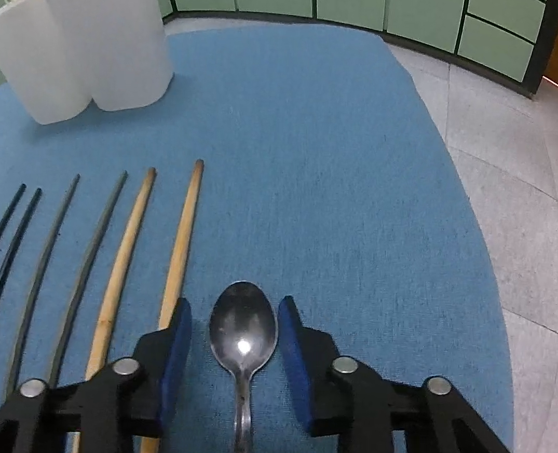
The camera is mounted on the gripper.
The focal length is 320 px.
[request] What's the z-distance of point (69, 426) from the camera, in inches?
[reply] 2.2 inches
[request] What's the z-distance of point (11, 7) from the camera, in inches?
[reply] 4.8 inches
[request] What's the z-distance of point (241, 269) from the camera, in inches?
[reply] 5.9 inches
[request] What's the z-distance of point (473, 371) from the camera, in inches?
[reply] 4.6 inches
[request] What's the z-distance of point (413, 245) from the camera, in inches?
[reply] 6.1 inches
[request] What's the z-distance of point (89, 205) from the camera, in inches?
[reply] 6.9 inches
